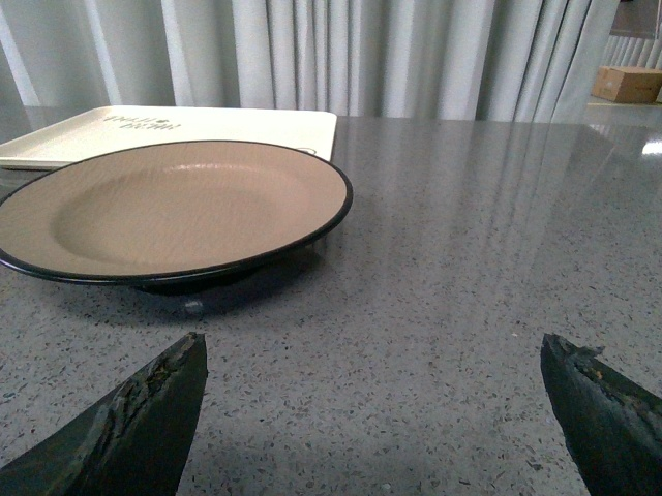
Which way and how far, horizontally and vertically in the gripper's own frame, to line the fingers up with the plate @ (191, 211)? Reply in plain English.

You'd move 11.4 centimeters left and 5.8 centimeters down.

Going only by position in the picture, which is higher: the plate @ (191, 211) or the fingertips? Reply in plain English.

The plate @ (191, 211) is higher in the picture.

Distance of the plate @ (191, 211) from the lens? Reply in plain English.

Estimated at 30.9 centimeters.

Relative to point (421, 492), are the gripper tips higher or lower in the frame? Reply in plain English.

In the frame, the gripper tips appear higher than point (421, 492).

